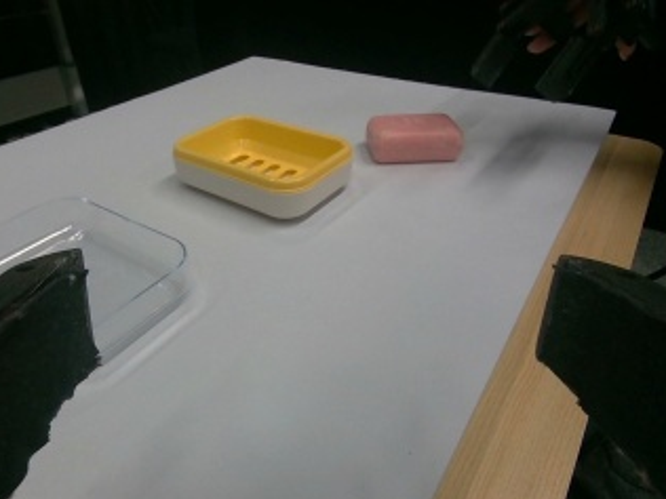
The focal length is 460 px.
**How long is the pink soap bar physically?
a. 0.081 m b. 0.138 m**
a. 0.081 m

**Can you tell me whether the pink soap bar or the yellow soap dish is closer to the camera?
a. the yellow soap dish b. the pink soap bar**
a. the yellow soap dish

